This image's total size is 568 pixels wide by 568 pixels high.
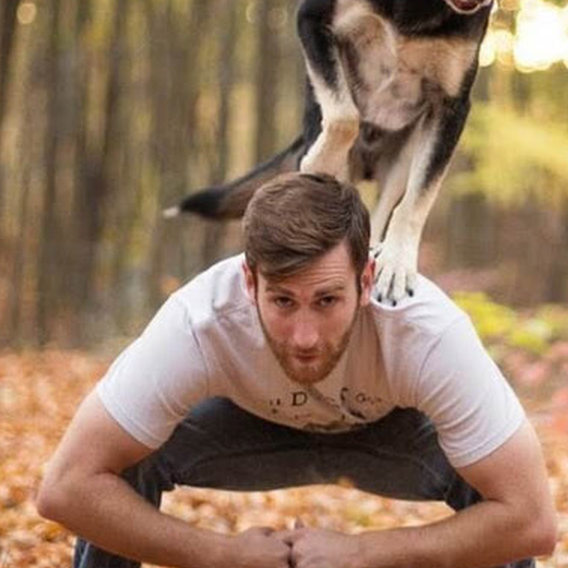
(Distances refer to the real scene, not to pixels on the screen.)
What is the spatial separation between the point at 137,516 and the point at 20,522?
98.4 inches

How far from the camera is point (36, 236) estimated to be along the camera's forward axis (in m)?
21.3

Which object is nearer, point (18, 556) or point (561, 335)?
point (18, 556)

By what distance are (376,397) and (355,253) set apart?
1.76 ft

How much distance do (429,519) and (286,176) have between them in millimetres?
4075

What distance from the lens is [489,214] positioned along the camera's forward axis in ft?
93.5

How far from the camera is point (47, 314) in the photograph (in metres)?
16.6

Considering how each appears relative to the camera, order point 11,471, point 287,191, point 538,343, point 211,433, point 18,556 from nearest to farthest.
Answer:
point 287,191
point 211,433
point 18,556
point 11,471
point 538,343

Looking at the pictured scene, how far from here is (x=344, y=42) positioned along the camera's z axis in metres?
4.26

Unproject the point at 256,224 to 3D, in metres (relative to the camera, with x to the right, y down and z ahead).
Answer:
(-0.07, -0.15, 3.25)

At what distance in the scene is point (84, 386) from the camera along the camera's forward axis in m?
12.4

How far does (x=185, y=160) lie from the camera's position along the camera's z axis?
15.6 m

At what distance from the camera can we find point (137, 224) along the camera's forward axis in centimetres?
2538

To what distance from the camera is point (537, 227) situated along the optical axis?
96.4 feet

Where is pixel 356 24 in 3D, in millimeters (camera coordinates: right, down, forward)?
(240, -856, 4189)

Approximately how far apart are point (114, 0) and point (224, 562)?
15.2 metres

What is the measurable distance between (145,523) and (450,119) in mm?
1718

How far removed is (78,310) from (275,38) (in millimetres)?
4496

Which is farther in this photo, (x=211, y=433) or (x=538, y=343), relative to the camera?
(x=538, y=343)

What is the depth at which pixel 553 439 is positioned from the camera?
10059 millimetres

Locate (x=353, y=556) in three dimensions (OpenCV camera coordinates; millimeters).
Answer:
(184, 714, 3365)

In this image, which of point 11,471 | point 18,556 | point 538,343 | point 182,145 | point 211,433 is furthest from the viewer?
point 182,145

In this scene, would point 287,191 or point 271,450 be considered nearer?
point 287,191
